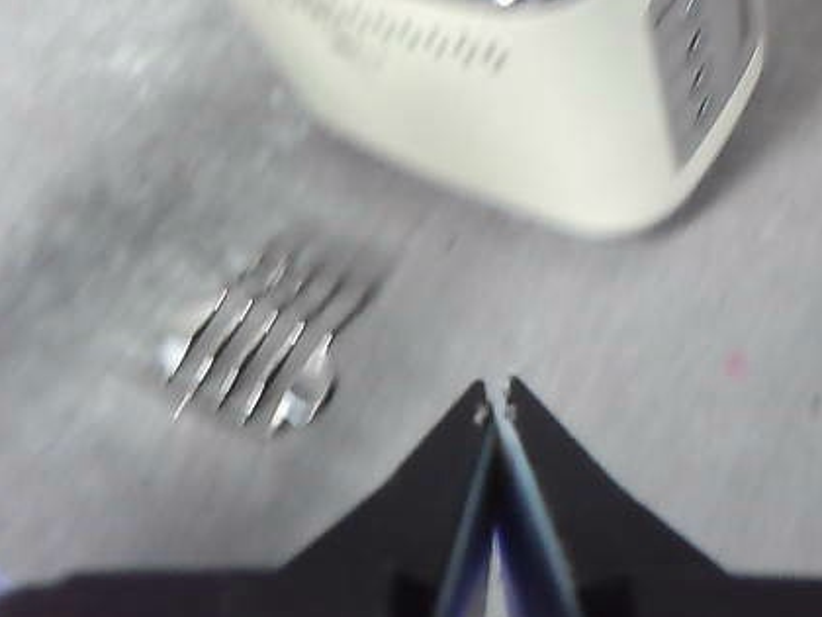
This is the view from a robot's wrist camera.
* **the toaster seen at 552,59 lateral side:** Right.
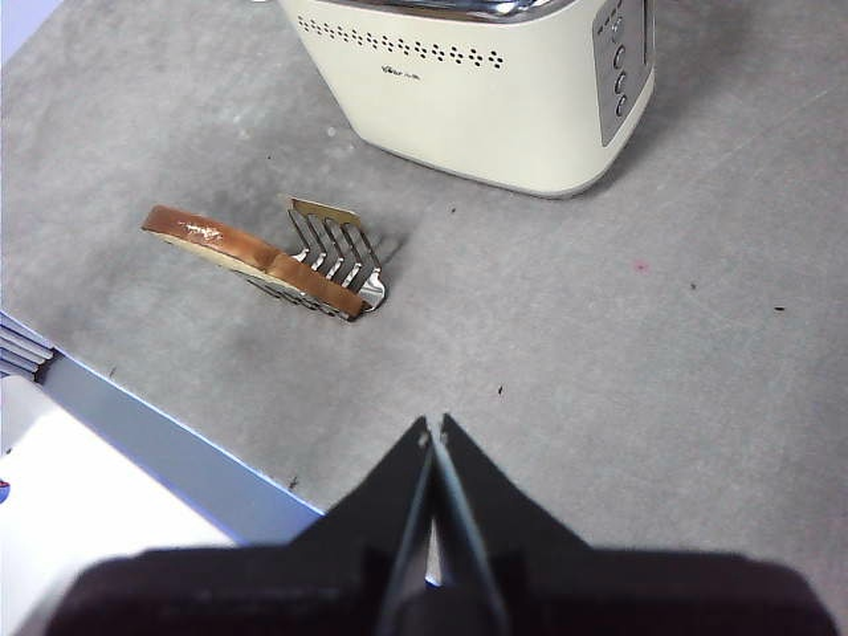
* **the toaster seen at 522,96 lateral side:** Right.
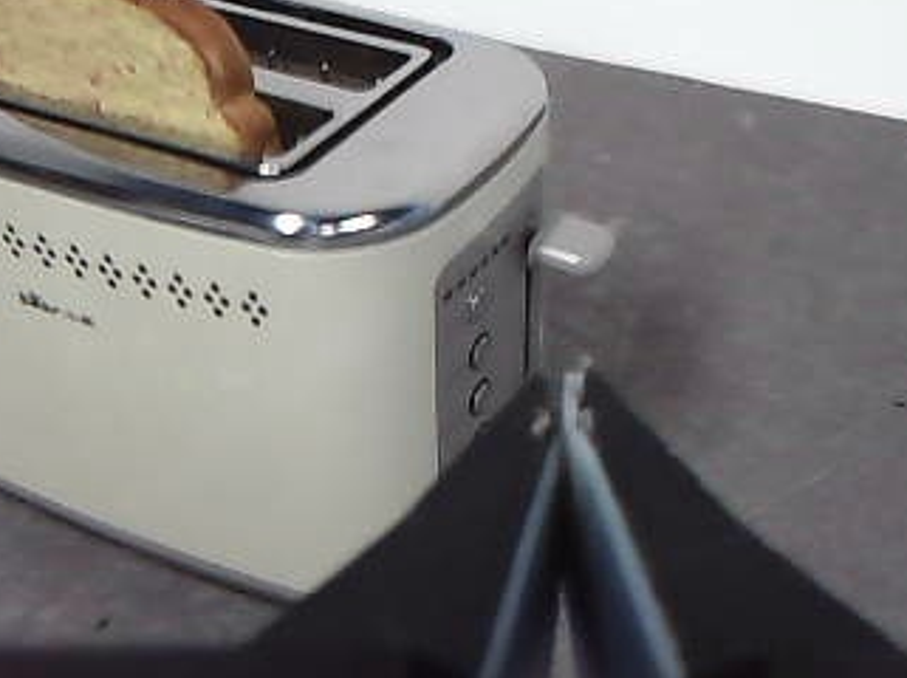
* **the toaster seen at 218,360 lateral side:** Left.
